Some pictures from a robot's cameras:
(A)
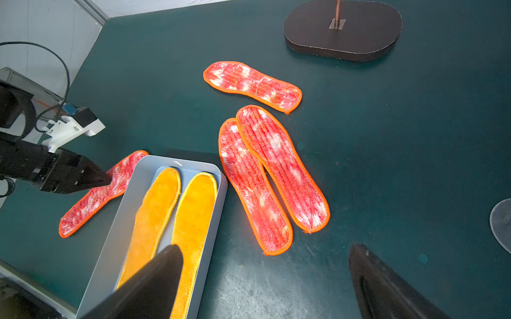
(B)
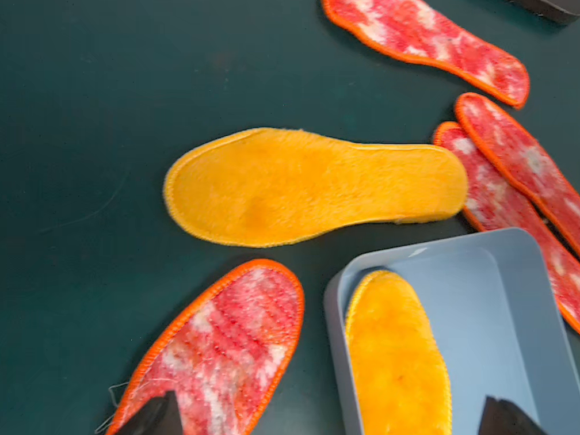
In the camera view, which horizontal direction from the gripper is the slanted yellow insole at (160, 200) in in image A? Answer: Left
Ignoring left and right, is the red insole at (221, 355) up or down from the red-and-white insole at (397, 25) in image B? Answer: Down
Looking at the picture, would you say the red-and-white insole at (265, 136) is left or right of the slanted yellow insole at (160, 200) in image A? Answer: Right
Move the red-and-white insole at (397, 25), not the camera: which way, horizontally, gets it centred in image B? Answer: Left
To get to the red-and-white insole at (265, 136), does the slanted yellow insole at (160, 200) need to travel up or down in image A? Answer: Up
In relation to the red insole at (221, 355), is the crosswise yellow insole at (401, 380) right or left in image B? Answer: Right
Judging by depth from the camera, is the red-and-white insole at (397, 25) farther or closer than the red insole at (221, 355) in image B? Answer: Farther
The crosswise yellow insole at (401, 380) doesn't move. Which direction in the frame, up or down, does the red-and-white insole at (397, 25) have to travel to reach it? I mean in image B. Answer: Down
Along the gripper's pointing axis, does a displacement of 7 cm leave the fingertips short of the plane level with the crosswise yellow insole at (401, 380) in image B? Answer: Yep
